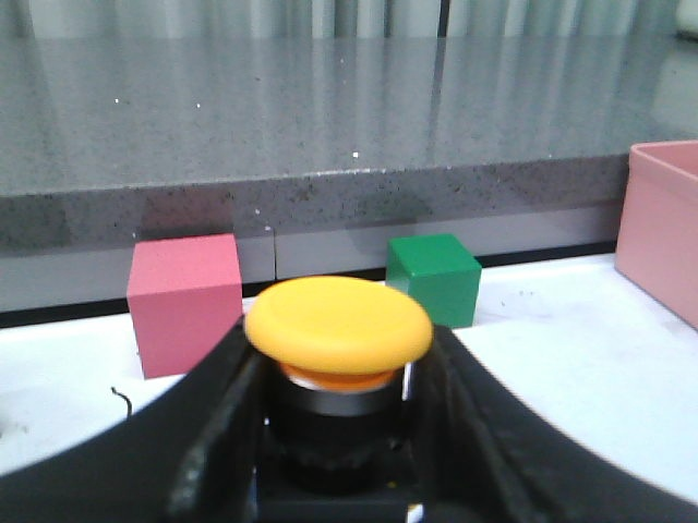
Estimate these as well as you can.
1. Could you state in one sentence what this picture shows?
The picture shows a gripper with a rounded yellow-orange object above a white surface, with two coloured blocks and part of a pink container nearby.
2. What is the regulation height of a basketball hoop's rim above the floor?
The rim of a regulation basketball hoop is 10 feet, or about 3.05 metres, above the floor.
3. Give an estimate of the distance between the spot near 338,328 and the spot at pixel 332,199.
About 26.6 cm apart.
4. How far off is the spot near 338,328 from whoever took this picture?
It's roughly 10.1 cm from the lens.
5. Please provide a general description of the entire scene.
A dark gripper reaches into view from the bottom, with a rounded yellow-orange object between its fingers. Beyond it, a pinkish-red block and a green block rest on a white surface, and part of a pink container is visible at the right. A grey speckled ledge runs across the background.
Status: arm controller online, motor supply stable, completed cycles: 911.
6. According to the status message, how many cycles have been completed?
The status message reports 911 completed cycles.
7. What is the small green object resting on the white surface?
A green block.
